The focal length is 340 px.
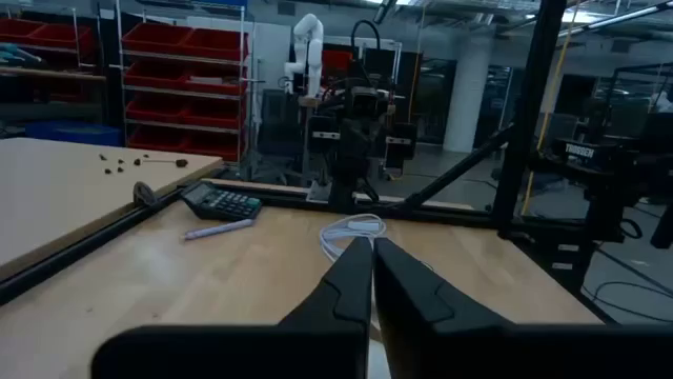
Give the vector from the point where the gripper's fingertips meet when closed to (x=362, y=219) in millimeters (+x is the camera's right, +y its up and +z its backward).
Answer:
(40, -40, -626)

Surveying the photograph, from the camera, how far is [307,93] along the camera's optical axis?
2.700 meters

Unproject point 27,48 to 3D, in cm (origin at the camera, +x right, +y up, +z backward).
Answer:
(-310.8, 142.7, -337.0)

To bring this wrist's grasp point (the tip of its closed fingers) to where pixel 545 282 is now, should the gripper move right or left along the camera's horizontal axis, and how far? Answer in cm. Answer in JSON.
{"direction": "right", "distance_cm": 32.1}

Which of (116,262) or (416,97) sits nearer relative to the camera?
(116,262)

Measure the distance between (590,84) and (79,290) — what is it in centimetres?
569.6

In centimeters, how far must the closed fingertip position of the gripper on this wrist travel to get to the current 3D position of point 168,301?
37.1

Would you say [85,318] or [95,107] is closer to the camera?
[85,318]

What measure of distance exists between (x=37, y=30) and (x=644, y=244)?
6.101 metres

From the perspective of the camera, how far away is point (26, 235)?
0.504 m

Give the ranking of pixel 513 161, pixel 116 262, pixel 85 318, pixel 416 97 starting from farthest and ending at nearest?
pixel 416 97 → pixel 513 161 → pixel 116 262 → pixel 85 318

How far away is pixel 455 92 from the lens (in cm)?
487.7

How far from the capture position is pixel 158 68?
124.34 inches

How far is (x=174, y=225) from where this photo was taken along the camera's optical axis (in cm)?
60.7

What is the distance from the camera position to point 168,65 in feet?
10.372

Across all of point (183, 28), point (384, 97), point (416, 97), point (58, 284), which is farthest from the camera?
point (416, 97)

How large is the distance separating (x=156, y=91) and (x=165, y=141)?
478mm

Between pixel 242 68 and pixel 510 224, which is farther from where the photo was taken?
pixel 242 68

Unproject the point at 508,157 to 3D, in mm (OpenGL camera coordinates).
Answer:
(357, 73, -715)

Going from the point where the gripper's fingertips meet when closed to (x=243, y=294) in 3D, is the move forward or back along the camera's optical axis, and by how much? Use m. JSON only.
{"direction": "forward", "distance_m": 0.319}

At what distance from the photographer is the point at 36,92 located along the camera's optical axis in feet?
10.463

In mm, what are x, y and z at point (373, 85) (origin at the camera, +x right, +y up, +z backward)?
(65, 199, -638)

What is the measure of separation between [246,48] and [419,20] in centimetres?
266.3

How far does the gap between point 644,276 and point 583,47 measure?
3.411 metres

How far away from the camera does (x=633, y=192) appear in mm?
712

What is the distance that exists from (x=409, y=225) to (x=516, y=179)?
0.246m

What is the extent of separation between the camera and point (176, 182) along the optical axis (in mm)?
871
